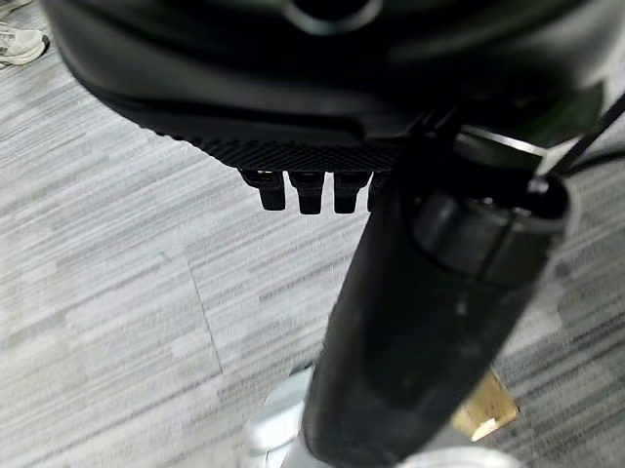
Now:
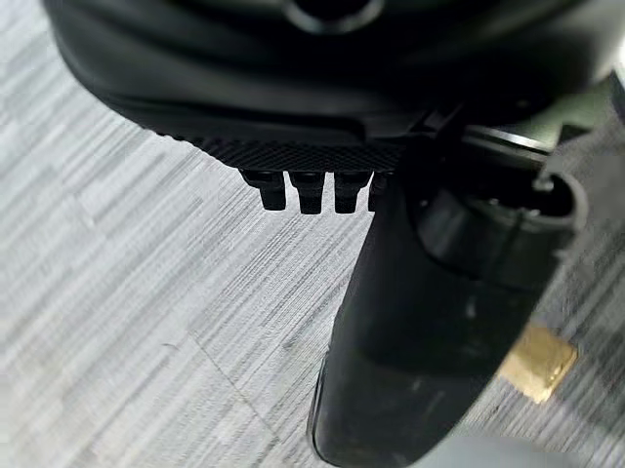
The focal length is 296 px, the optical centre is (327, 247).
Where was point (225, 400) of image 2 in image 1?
[191, 320]
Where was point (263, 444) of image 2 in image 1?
[207, 370]
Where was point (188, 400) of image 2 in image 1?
[161, 308]
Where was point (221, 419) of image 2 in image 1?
[181, 335]
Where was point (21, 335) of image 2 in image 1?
[45, 196]
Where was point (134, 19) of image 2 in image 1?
on the gripper
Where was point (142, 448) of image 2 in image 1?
[106, 331]
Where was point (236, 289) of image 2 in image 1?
[240, 231]
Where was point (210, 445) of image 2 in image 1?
[163, 352]
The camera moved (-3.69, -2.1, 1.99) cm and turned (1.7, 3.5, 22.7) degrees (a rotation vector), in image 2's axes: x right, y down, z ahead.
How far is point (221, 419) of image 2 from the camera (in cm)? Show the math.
Match in image 1: (181, 335)
Lens distortion: small
Without the rotation = (181, 335) rotated by (-1.7, -3.5, -22.7) degrees = (206, 403)
Parallax in y = 403 - 419 = -16 px
Pixels from centre = 403 - 247 = 156 px
Depth = (focal length · move down - pixels from centre · move ahead) / parallax = (296 · (-2.1) - 156 · 1.99) / (-16) = (-621.6 - 310.44) / (-16) = -932.04 / (-16) = 58.3 cm
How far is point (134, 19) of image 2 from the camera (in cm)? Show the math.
Match in image 1: it moves with the camera, so can't triangulate
Estimated depth ≈ 3.7 cm
